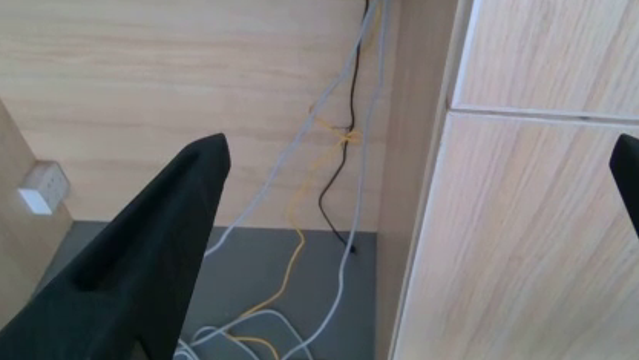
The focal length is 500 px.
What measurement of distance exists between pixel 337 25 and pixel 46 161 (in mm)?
721

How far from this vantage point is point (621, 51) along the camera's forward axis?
262 millimetres

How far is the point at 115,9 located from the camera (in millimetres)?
910

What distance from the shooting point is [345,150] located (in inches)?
42.46

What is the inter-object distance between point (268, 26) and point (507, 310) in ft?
2.023

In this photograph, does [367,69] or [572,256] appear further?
[367,69]

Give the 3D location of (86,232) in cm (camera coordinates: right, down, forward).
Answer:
(-54.7, 12.7, 132.2)

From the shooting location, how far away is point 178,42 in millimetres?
940

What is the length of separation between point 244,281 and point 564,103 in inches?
39.81

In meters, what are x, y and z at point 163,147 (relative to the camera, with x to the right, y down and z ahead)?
(-0.322, -0.063, 1.140)

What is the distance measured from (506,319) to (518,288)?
0.062 metres

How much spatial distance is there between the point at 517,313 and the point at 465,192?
20.3 centimetres

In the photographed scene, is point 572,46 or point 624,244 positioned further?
point 624,244

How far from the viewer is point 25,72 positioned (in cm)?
103.3

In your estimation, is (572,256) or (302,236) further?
(302,236)

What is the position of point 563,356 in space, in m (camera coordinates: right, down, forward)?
(0.276, 0.202, 0.562)

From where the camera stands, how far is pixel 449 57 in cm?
29.0

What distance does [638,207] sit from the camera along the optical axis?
0.113 m

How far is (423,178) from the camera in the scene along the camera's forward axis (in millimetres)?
371

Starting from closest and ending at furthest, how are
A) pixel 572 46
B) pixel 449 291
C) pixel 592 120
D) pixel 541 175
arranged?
1. pixel 572 46
2. pixel 592 120
3. pixel 541 175
4. pixel 449 291

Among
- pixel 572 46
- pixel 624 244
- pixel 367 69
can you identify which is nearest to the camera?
pixel 572 46

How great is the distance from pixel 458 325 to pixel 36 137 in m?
0.989

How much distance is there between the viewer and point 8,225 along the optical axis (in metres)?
1.132
